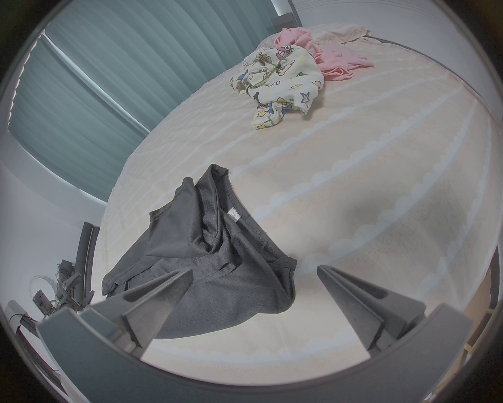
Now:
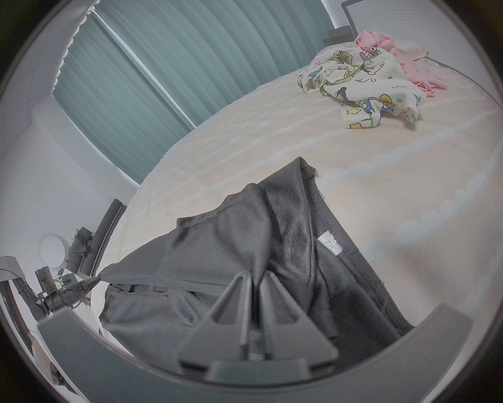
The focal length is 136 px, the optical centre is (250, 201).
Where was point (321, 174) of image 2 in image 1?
[231, 171]
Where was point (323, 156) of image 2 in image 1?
[235, 157]
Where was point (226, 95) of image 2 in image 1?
[175, 95]
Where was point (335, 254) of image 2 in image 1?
[237, 220]
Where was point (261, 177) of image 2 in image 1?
[197, 180]
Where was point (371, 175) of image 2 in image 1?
[262, 166]
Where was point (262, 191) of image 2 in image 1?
[196, 187]
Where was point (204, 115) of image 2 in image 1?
[156, 118]
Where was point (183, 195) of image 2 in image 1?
[149, 203]
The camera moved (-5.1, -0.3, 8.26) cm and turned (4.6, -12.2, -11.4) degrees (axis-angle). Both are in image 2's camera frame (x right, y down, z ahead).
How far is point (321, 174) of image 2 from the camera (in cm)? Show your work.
In image 1: (231, 171)
Lens distortion: too large to triangulate
Estimated depth ≈ 13.4 cm
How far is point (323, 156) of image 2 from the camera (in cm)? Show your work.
In image 1: (235, 157)
Lens distortion: too large to triangulate
Estimated depth ≈ 14.7 cm
